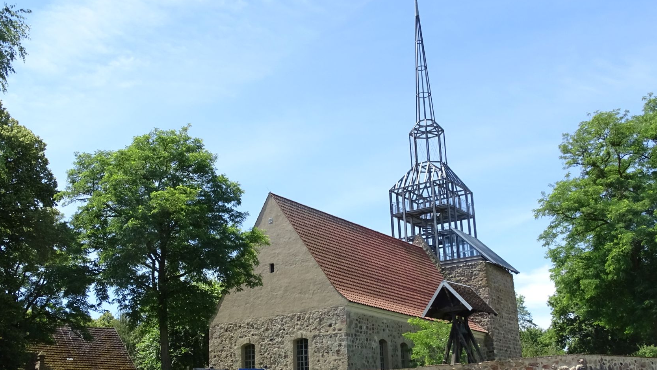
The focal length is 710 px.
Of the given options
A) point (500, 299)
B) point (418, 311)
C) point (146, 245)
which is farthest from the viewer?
point (500, 299)

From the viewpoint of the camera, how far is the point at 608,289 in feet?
92.6

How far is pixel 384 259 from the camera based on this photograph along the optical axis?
3221cm

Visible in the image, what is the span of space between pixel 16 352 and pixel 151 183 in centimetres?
802

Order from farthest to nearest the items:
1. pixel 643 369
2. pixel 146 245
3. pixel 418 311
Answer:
pixel 418 311 > pixel 146 245 > pixel 643 369

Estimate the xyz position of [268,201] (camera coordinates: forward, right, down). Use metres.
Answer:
(29.24, -2.53, 0.69)

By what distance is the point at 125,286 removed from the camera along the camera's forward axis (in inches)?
979

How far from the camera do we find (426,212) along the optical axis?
39.3 meters

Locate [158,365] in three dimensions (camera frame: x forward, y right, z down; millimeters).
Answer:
(39143, -9617, 10203)

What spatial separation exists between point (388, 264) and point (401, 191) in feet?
29.0

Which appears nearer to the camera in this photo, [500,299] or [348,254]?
[348,254]

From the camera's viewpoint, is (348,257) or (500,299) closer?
(348,257)

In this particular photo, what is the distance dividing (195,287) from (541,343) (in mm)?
43042

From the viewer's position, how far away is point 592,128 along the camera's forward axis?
3023 centimetres

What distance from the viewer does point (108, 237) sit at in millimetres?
25105

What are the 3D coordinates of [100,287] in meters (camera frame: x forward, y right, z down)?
(25.62, -8.47, 3.80)

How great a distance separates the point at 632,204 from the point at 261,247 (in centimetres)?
1411

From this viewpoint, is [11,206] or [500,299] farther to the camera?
[500,299]

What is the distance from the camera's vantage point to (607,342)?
152ft

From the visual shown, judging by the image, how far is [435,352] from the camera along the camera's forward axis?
2410 cm

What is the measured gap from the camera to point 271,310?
27327mm

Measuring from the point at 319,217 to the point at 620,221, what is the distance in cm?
1180

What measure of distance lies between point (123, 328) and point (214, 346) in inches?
1150
